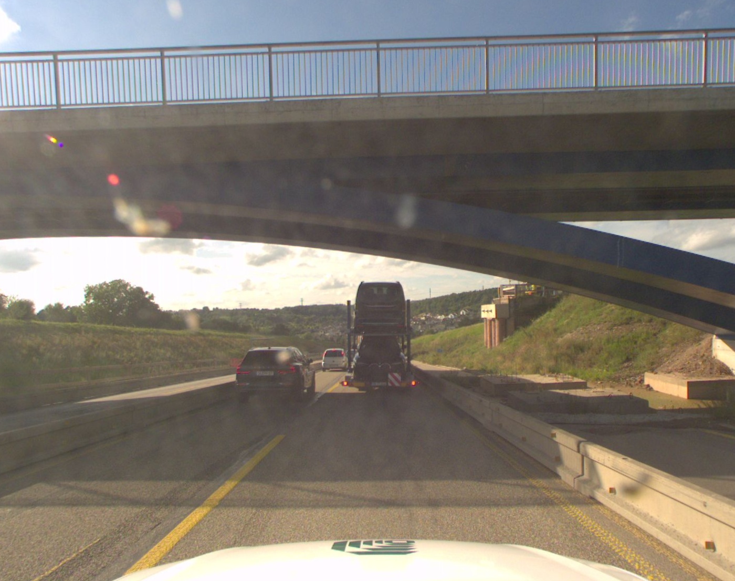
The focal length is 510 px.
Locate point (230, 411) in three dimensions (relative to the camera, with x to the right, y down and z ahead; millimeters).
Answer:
(-3419, 2979, 12463)

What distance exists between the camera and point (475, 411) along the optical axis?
10.6 meters

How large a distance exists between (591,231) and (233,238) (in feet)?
44.2

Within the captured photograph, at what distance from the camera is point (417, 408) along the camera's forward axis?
12571 millimetres

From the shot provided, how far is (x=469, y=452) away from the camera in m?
7.17

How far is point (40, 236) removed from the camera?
21.6 m

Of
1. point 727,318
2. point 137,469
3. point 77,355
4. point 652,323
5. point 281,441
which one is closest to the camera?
point 137,469

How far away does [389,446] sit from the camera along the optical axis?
25.3 feet

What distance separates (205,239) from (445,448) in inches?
662

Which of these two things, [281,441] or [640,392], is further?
[640,392]

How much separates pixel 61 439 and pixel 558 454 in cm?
712

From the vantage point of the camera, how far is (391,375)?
16610 millimetres

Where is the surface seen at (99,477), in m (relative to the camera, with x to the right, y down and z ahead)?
(-3.28, 2.25, 6.02)

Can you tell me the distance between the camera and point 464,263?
19557 mm

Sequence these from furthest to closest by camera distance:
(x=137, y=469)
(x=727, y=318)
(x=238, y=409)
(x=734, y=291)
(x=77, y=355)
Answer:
(x=77, y=355), (x=727, y=318), (x=734, y=291), (x=238, y=409), (x=137, y=469)

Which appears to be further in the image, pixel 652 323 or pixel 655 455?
pixel 652 323

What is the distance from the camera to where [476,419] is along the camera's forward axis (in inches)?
404

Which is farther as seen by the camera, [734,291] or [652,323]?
[652,323]

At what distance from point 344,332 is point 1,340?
65.7 metres

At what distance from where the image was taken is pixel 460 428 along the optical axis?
9246 millimetres

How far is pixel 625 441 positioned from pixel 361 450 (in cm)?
417

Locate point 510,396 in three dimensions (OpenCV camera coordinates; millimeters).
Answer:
(5353, 3947, 18810)

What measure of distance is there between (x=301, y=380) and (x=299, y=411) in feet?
6.72
